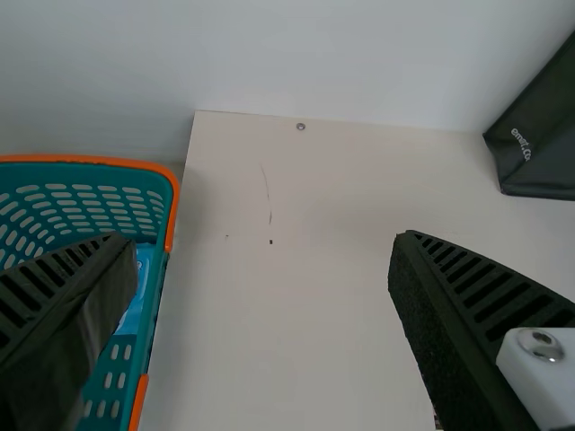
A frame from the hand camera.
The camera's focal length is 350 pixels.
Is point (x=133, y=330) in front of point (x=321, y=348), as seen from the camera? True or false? false
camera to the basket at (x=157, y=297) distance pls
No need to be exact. 15 inches
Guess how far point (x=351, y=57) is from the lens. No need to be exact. 19 inches
